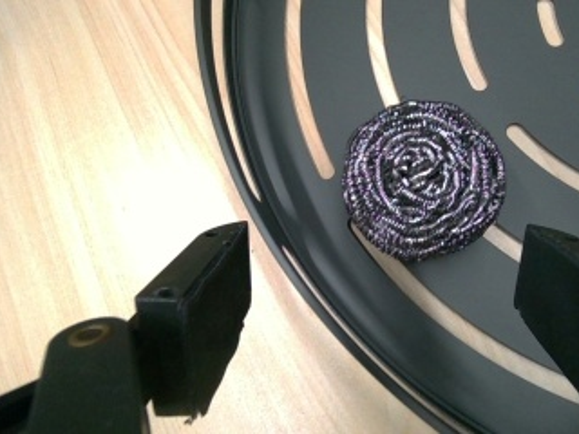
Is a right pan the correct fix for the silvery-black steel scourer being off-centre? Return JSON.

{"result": "yes"}

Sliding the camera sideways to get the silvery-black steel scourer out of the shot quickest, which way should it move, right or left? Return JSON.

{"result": "left"}

